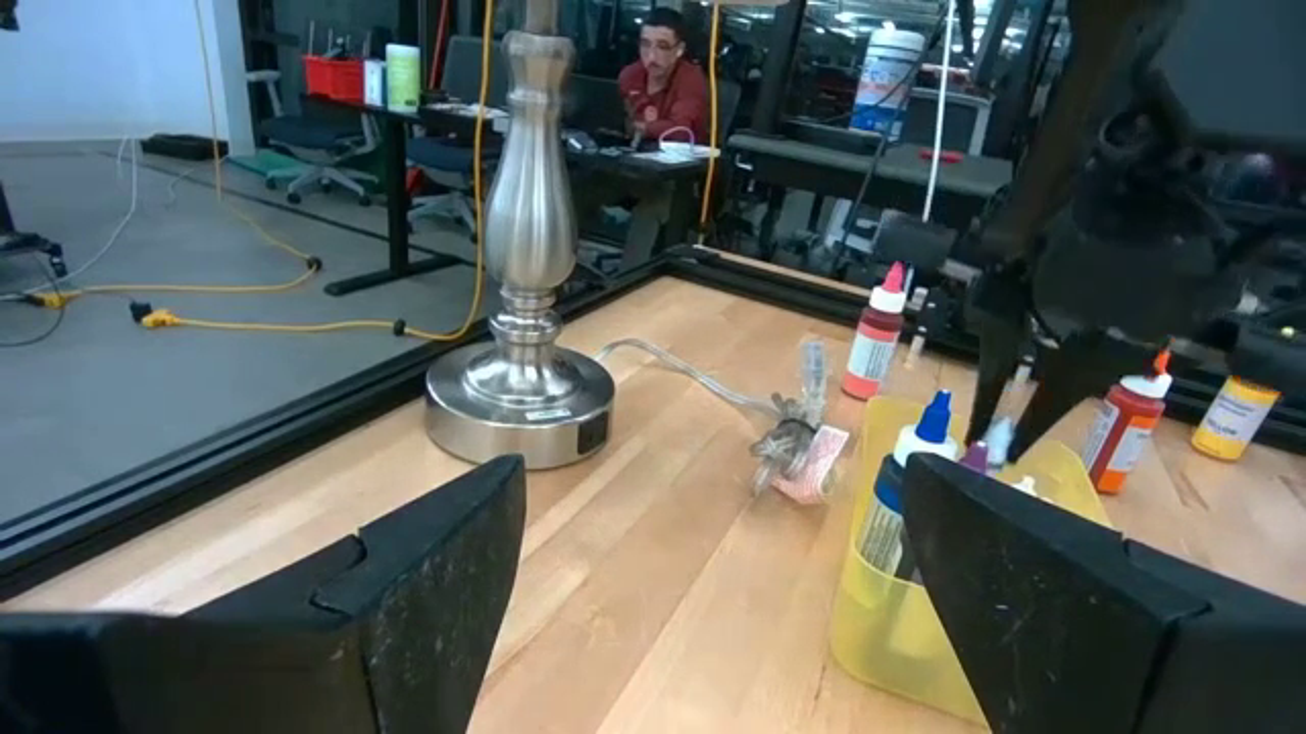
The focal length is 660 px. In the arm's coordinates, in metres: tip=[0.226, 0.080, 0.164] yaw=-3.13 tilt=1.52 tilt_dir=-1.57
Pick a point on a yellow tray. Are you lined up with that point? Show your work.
Yellow tray: pixel (890, 645)
Going straight down, the gripper lands: below the picture
Offset right in the picture ≈ 0.109 m
Offset up in the picture ≈ 0.114 m
Picture right, in the arm's axes = (cos(yaw), sin(yaw)) = (cos(-3.13), sin(-3.13)) = (-1.000, -0.012)
Picture up, in the arm's axes = (-sin(yaw), cos(yaw)) = (0.012, -1.000)
Move = offset right * picture right + offset up * picture up = 0.109 * (-1.000, -0.012) + 0.114 * (0.012, -1.000) = (-0.108, -0.115) m
Goal = tip + move = (0.226, 0.080) + (-0.108, -0.115) = (0.118, -0.035) m
Length of the move = sqrt((-0.108)^2 + (-0.115)^2) = 0.158 m
Lined up (within 0.02 m)? 0.158 >= 0.02, so no
